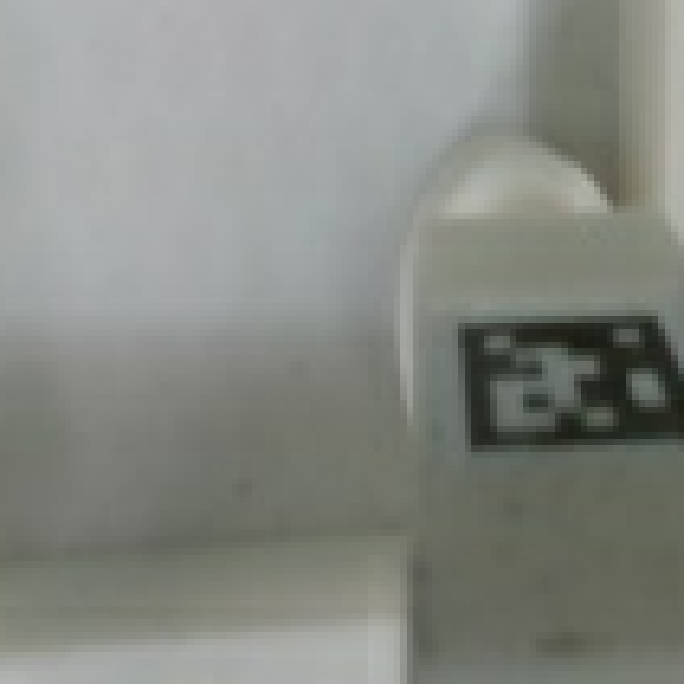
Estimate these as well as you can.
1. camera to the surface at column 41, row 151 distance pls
Its depth is about 159 millimeters.
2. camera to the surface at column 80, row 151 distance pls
Its depth is about 159 millimeters.
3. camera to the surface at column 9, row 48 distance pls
Its depth is about 157 millimeters.
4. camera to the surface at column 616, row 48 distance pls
Its depth is about 157 millimeters.
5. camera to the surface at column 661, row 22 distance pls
Its depth is about 133 millimeters.
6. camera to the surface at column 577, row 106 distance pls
Its depth is about 158 millimeters.
